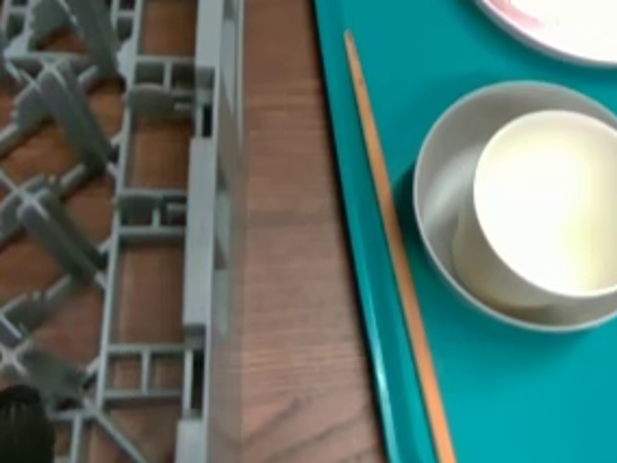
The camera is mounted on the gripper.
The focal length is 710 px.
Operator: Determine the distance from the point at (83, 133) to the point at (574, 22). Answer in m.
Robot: Just about 0.27 m.
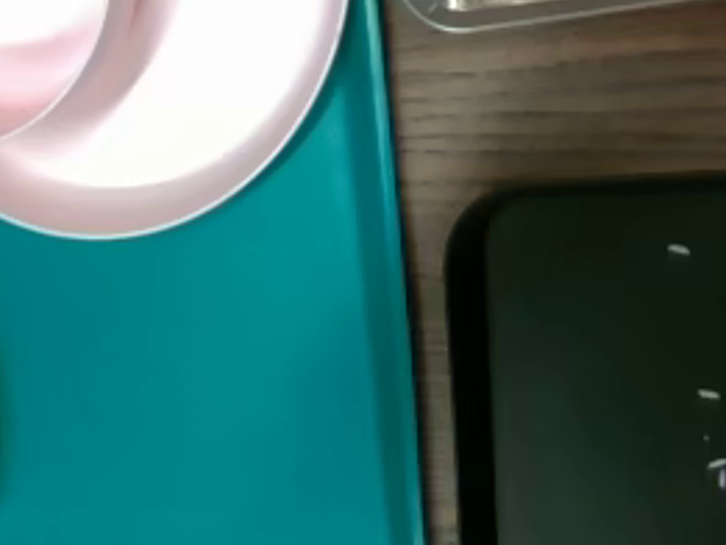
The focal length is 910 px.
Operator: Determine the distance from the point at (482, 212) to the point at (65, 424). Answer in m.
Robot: Just about 0.19 m.
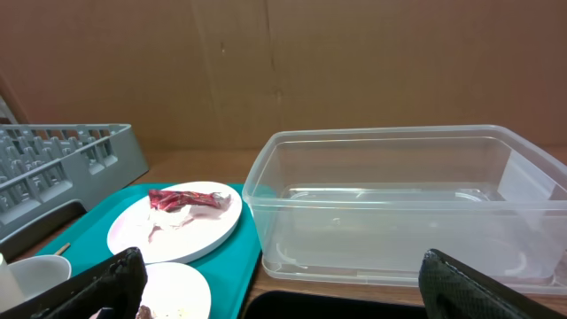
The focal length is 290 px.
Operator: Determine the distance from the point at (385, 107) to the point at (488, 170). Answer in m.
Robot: Just about 0.22 m.
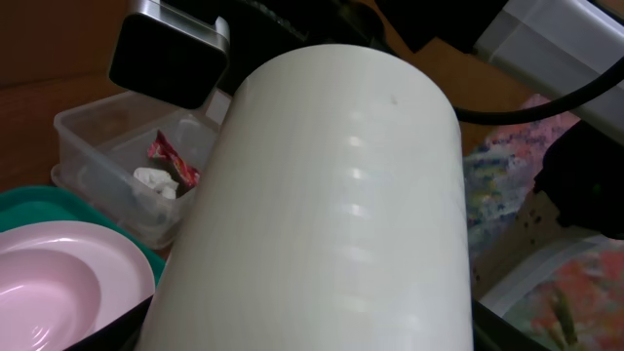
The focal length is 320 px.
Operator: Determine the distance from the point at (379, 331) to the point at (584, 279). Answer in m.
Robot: Just about 1.26 m.
